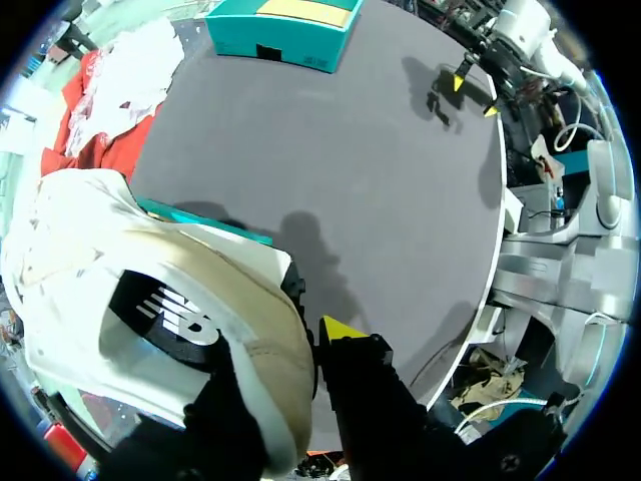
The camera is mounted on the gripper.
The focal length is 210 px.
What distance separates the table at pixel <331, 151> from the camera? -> 39.0 cm
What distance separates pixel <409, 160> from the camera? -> 41.1 cm
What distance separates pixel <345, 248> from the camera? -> 40.2 cm
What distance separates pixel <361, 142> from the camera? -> 39.6 cm
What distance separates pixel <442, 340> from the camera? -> 45.0 cm
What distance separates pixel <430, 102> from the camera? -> 41.5 cm
